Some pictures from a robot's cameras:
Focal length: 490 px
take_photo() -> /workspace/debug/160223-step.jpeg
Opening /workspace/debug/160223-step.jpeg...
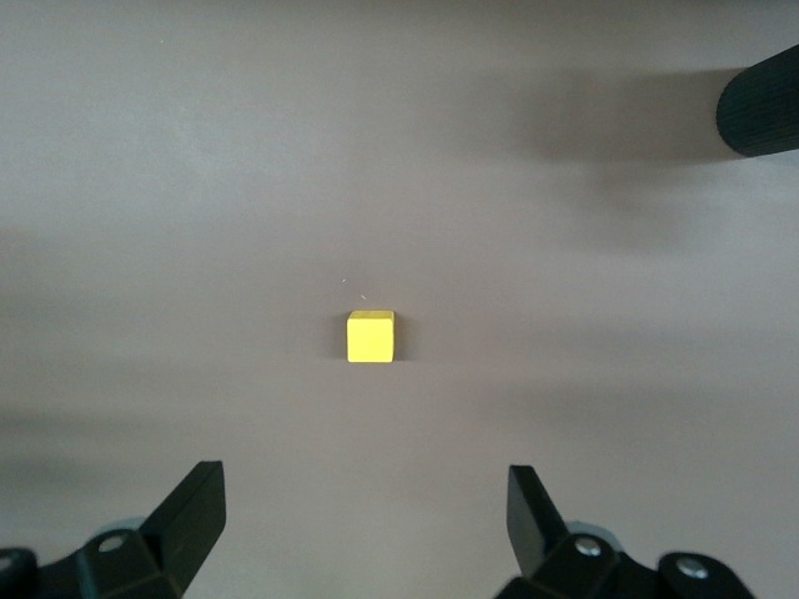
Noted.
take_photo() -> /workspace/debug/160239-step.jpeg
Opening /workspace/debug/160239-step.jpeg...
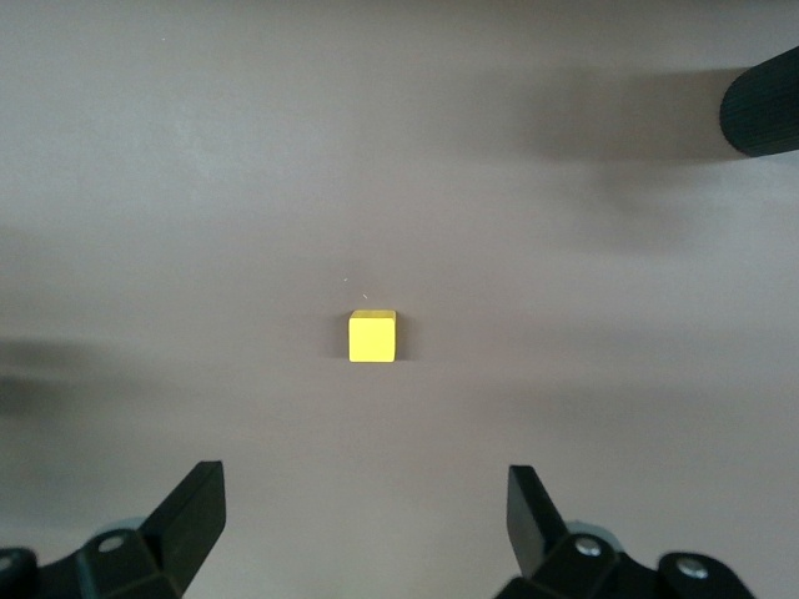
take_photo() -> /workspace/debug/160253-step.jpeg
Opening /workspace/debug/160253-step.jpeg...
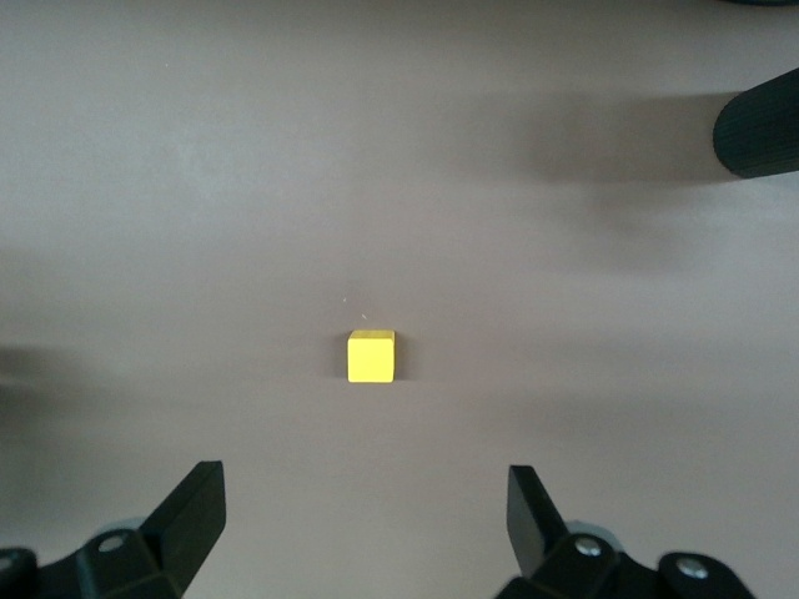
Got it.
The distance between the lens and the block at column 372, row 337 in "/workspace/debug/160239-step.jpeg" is 52.9cm.
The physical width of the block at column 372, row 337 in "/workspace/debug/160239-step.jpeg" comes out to 5.3cm.
